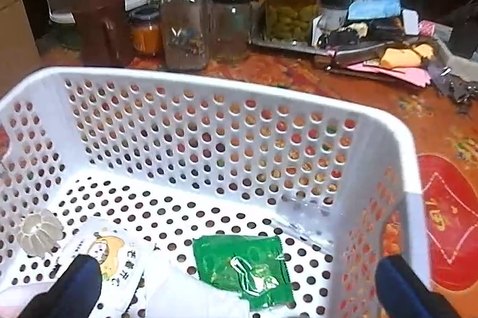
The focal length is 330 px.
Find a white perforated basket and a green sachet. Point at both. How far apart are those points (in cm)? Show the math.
White perforated basket: at (173, 158), depth ≈ 27.9 cm
Green sachet: at (249, 266), depth ≈ 23.6 cm
Gap across the image ≈ 10.4 cm
Depth gap = 27.9 - 23.6 = 4.3 cm
Total distance = sqrt(gap across the image^2 + depth gap^2) = sqrt(10.4^2 + 4.3^2) = 11.3 cm
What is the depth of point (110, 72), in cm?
23.8
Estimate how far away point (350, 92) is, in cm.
43.1
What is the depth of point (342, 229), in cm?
25.7
